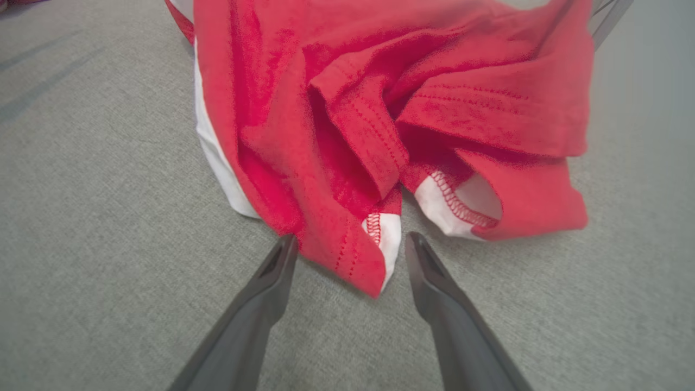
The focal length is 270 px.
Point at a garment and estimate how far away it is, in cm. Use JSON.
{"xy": [367, 96], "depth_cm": 10.7}
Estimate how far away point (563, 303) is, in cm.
11.2
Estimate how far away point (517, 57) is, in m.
0.11
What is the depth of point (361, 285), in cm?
10.4
